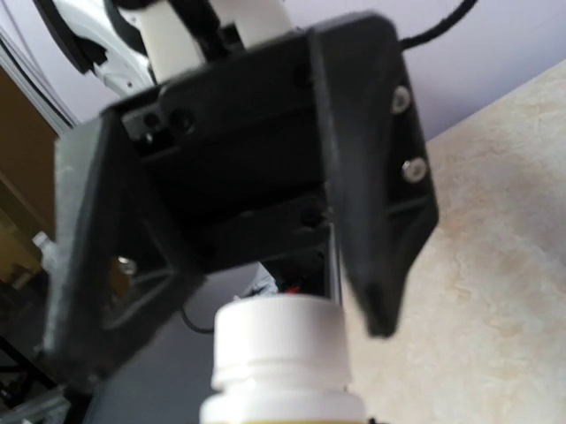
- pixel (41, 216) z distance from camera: 58.6in.
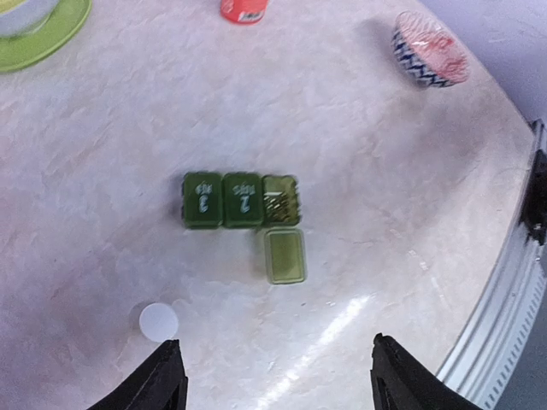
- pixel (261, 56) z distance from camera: 11.6in.
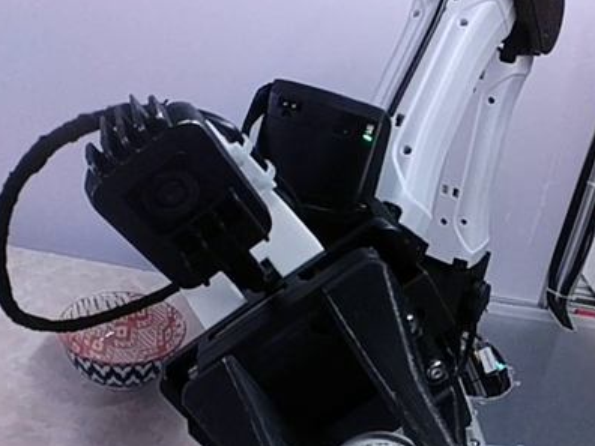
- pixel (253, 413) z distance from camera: 5.6in.
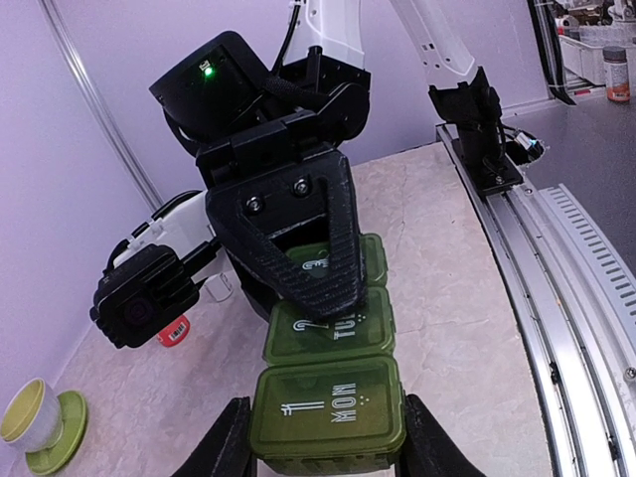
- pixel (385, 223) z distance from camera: 18.9in.
